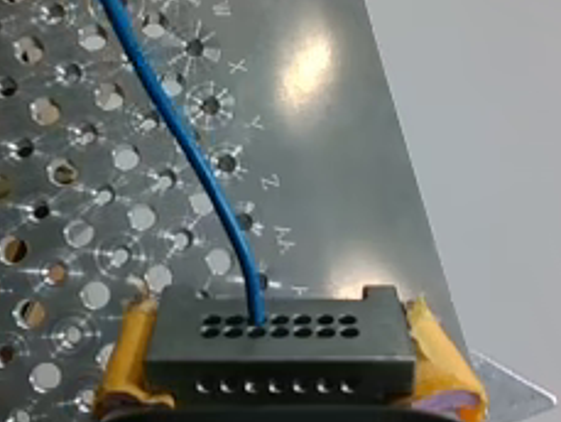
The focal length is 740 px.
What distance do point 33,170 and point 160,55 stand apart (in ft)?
0.180

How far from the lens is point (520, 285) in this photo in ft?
0.898

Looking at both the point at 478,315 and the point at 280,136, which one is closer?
the point at 280,136

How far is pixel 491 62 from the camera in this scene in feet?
0.919

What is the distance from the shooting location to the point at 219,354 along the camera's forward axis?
107 mm

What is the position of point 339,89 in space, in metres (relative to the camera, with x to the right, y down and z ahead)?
(0.020, -0.041, 0.251)

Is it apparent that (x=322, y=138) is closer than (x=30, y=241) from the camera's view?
No

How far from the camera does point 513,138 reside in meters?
0.279

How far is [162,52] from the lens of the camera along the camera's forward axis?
24.1 cm

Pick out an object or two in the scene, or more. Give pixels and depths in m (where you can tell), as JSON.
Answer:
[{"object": "black connector", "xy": [280, 344], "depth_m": 0.109}, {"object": "blue cable", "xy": [162, 94]}]

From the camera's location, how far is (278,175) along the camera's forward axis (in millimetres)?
243

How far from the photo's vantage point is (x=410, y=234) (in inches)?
9.82

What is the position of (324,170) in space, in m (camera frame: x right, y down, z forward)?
(0.015, -0.013, 0.246)

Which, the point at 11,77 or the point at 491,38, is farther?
the point at 491,38

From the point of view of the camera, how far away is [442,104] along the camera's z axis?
275 mm

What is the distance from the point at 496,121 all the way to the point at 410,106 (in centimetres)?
3.4

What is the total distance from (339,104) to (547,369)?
12.4 cm

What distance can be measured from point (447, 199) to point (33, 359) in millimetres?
153
